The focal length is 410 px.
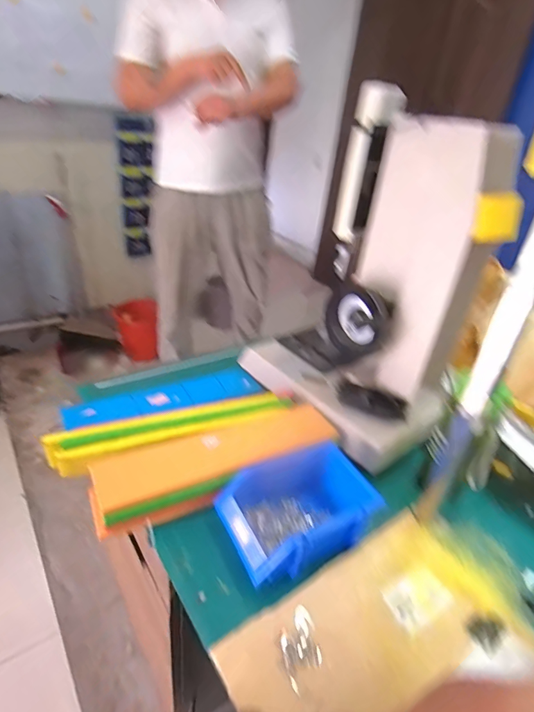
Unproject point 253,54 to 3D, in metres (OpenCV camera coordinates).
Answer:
(-0.042, -0.967, 1.325)

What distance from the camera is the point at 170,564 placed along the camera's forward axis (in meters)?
0.51

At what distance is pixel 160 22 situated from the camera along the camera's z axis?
1353mm

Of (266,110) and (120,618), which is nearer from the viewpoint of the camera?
(120,618)

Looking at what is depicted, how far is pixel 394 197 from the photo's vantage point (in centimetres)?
63.1

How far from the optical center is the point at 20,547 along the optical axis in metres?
1.26

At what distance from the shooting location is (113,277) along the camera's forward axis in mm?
2535

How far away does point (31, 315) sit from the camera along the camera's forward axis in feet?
7.56

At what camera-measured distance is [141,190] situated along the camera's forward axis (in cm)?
240.1

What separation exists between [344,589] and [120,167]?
245.8 centimetres

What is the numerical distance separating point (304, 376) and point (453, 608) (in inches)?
15.77

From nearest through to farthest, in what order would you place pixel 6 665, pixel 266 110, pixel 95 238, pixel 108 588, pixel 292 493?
pixel 292 493, pixel 6 665, pixel 108 588, pixel 266 110, pixel 95 238

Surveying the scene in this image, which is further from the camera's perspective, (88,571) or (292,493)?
(88,571)

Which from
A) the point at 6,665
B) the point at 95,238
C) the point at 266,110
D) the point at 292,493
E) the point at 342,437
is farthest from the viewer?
the point at 95,238

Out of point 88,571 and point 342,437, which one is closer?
point 342,437

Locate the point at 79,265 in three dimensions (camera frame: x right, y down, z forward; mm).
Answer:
(-1131, -545, 2497)

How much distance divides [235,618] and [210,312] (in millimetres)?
2182

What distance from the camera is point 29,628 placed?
1067mm

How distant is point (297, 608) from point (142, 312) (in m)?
2.13

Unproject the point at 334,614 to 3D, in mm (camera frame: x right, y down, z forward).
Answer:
(77, 298, 475)

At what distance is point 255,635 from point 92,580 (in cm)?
99.3

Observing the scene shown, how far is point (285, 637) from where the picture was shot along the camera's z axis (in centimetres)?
44.2

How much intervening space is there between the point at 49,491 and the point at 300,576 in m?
1.30
